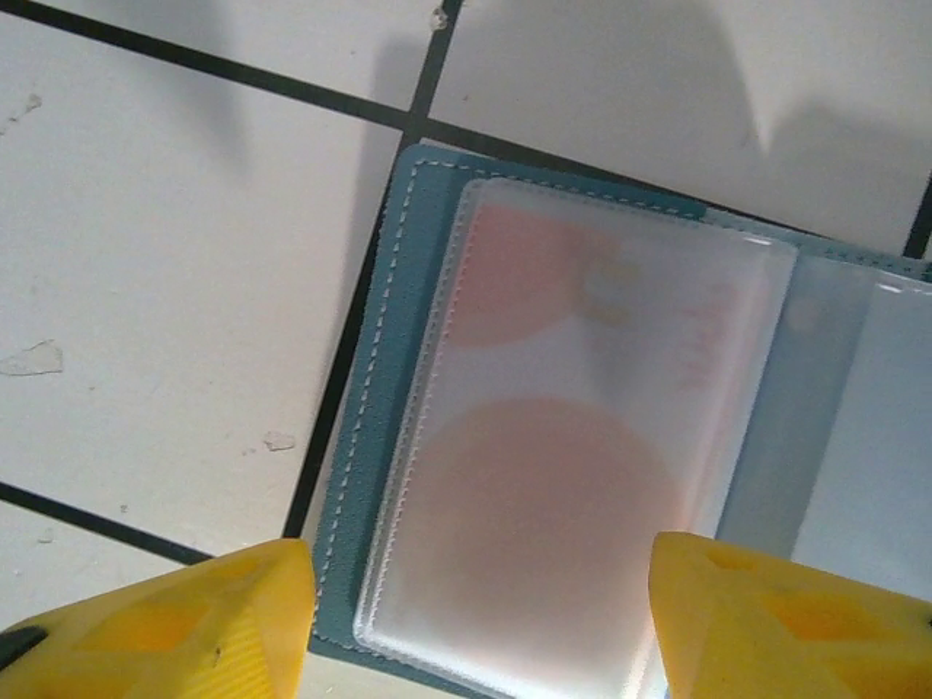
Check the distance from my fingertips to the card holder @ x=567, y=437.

Distance is 29 millimetres.

